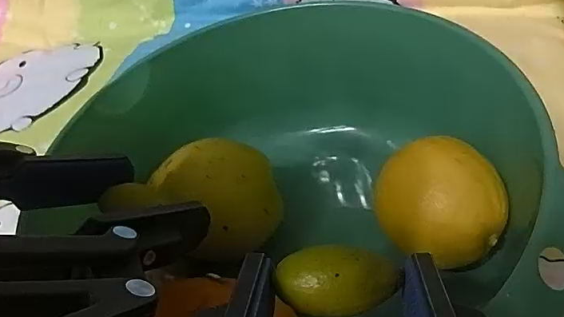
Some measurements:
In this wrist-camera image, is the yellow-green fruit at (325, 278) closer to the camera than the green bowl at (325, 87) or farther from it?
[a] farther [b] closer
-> b
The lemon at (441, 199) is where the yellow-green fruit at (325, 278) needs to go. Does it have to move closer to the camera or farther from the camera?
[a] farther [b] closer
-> a
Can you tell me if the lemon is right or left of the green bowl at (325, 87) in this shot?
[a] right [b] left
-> a
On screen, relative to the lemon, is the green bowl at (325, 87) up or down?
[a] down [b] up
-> b
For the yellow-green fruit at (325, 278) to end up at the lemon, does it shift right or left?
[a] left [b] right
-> b
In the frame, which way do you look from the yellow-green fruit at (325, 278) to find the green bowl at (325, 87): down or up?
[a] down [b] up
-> b
